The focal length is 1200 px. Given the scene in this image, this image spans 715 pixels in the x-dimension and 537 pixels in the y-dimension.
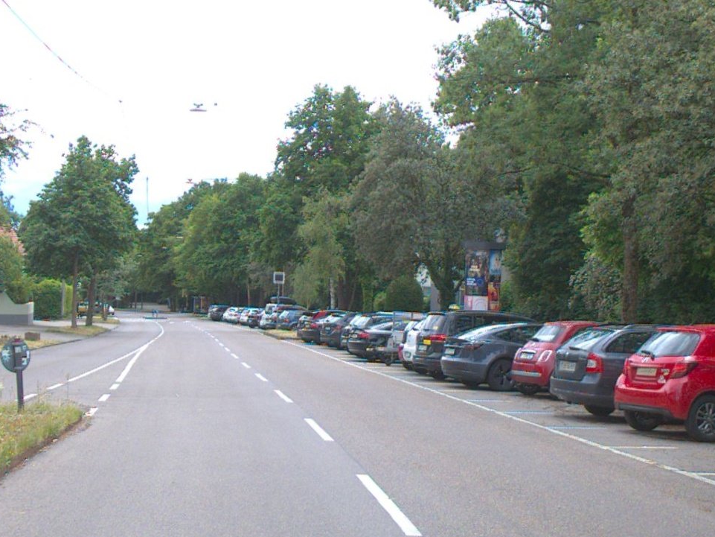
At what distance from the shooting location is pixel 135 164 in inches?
2832

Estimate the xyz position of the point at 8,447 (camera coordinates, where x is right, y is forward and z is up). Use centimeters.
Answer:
(-337, 1142, -165)

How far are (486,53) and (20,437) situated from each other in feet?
62.2

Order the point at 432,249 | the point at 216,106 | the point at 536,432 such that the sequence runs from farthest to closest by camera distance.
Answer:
the point at 432,249 → the point at 216,106 → the point at 536,432

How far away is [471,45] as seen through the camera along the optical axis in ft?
94.8

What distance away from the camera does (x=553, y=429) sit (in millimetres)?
17154

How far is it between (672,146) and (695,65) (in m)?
1.89

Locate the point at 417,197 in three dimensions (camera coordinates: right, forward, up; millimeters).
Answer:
(2506, 51014, 2829)

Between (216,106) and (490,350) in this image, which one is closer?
(490,350)

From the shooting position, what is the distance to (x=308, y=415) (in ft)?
57.7

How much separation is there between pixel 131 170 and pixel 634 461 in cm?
6127

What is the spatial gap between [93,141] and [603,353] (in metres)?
48.5

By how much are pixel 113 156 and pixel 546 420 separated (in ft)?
187

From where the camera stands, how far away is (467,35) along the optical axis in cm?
3187

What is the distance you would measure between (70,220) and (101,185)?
131 inches

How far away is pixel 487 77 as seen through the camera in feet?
93.9

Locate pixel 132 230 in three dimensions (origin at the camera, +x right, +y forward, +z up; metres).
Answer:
(-13.19, 69.77, 2.14)

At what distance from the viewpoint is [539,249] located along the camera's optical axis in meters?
52.0

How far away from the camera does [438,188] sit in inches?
1903

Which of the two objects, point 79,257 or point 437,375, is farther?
point 79,257

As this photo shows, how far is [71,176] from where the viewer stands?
61.7 metres

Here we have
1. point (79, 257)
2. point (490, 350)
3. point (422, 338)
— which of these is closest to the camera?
point (490, 350)

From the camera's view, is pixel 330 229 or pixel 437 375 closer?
pixel 437 375
